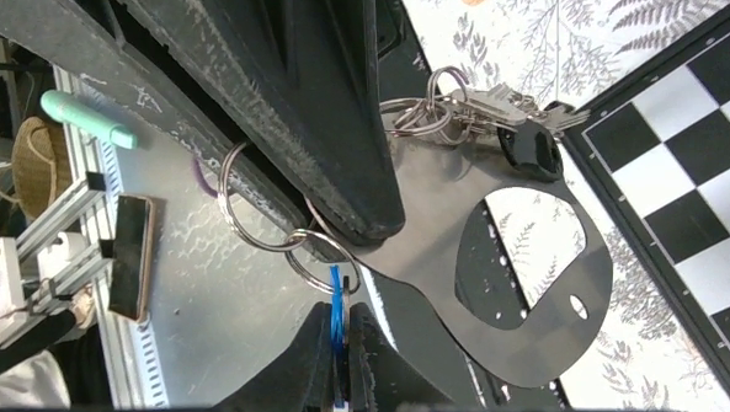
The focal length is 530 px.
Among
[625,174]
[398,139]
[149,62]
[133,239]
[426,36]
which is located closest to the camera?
[149,62]

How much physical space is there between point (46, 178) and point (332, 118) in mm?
2254

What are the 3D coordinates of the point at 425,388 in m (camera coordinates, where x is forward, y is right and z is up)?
(0.085, 0.010, -0.030)

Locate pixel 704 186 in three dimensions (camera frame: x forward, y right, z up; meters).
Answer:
(0.335, 0.209, 0.012)

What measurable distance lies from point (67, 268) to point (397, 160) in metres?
0.773

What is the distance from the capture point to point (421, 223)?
13.1 centimetres

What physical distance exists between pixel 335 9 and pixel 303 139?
41mm

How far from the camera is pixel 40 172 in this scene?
2.002 meters

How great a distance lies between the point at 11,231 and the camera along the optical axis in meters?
2.290

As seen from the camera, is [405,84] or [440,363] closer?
[440,363]

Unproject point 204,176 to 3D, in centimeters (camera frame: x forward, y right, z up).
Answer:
(63.1, -19.1, 3.5)

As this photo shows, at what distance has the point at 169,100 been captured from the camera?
0.325 feet

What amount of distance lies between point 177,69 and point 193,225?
568 millimetres

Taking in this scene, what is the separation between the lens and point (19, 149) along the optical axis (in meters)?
2.032

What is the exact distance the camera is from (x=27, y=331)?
87.2cm

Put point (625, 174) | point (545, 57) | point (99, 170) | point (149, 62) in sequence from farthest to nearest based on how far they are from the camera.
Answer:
point (99, 170), point (545, 57), point (625, 174), point (149, 62)

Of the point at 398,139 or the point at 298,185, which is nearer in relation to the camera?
the point at 298,185

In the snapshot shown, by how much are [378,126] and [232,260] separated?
508 millimetres

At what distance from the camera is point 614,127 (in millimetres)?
369

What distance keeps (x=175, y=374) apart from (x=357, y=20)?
2.032 ft

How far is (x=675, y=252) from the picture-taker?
0.340 metres

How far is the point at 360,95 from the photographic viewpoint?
11.8 cm

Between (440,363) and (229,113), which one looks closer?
(229,113)
